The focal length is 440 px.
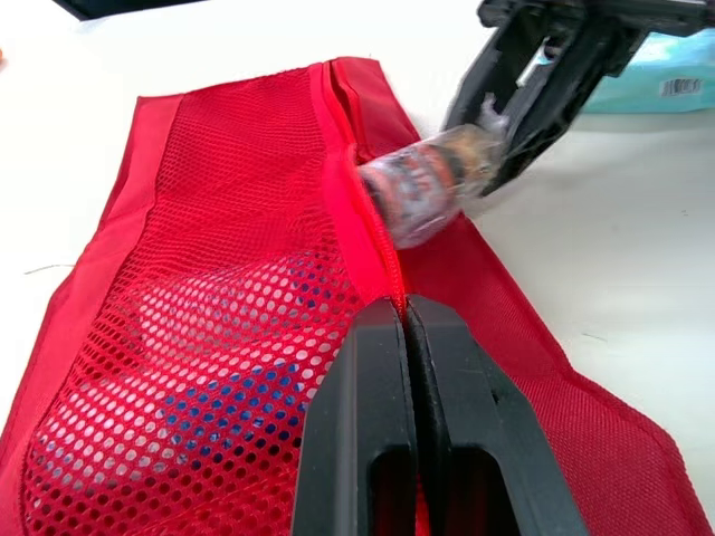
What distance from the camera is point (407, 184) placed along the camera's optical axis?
5.95 inches

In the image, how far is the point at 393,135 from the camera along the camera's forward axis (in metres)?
0.218

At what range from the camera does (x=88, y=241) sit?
217 millimetres

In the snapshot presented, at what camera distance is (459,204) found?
6.54 inches

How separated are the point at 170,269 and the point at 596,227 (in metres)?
0.162

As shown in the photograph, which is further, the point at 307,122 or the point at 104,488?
the point at 307,122

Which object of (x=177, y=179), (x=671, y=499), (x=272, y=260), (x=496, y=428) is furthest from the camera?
(x=177, y=179)

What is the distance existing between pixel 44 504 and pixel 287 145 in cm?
15.3

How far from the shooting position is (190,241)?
170mm

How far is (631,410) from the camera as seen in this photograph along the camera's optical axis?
121mm

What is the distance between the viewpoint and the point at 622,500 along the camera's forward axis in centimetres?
10.1

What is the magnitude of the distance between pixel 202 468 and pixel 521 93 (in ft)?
0.561

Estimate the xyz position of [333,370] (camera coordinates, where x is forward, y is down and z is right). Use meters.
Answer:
(0.069, 0.016, -0.004)

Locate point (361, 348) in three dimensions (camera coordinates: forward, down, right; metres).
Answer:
(0.071, 0.013, 0.000)

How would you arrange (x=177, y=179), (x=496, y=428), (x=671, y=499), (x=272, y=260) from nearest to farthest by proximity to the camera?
(x=496, y=428), (x=671, y=499), (x=272, y=260), (x=177, y=179)

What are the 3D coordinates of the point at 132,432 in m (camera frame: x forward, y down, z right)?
(0.121, 0.045, -0.063)

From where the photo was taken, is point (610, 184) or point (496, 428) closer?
point (496, 428)

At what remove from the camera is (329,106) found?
0.217 m

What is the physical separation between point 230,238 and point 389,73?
185 millimetres

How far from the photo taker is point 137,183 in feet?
0.731

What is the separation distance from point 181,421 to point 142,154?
0.170m

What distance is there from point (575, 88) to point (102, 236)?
21.2 cm
